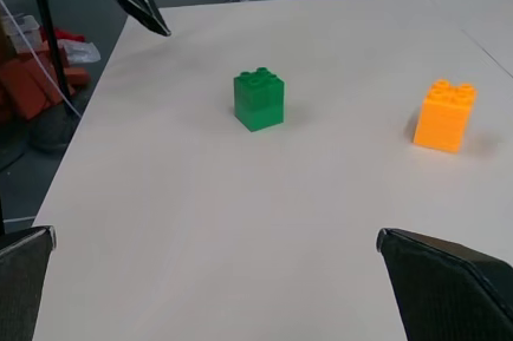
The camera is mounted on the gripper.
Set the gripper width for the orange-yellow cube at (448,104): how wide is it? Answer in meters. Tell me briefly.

Something like 0.031 m.

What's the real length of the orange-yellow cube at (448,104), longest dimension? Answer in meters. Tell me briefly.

0.047 m, roughly.

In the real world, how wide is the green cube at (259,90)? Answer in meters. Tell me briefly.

0.040 m, roughly.

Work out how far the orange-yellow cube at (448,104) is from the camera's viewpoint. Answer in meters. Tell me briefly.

Looks like 0.327 m.

